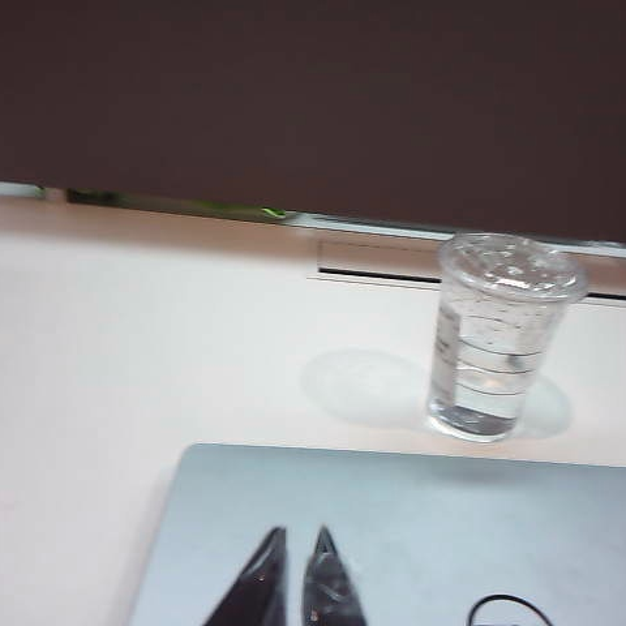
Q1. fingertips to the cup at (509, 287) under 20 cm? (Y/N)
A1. N

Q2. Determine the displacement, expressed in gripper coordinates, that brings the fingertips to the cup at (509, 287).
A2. right 9.1 cm, down 6.8 cm, forward 23.4 cm

